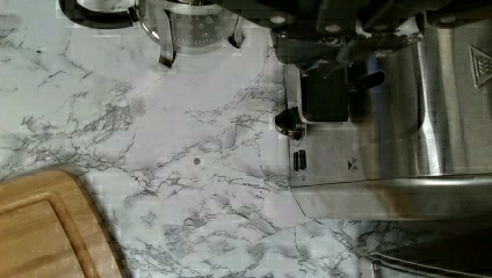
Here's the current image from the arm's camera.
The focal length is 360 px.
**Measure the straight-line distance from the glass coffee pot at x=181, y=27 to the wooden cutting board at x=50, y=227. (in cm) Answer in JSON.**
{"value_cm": 19.0}

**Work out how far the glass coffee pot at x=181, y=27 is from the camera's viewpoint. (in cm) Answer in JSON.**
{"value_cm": 27.9}

